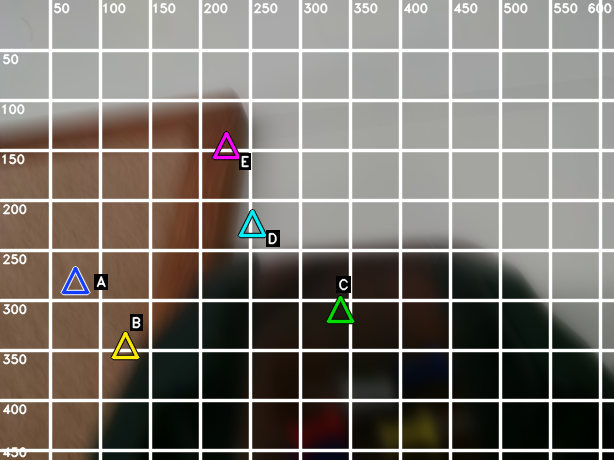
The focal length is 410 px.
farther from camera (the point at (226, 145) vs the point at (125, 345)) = the point at (226, 145)
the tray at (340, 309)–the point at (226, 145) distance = 8.4 centimeters
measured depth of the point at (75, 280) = 14.5 centimeters
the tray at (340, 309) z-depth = 12.6 centimeters
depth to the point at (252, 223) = 15.3 centimeters
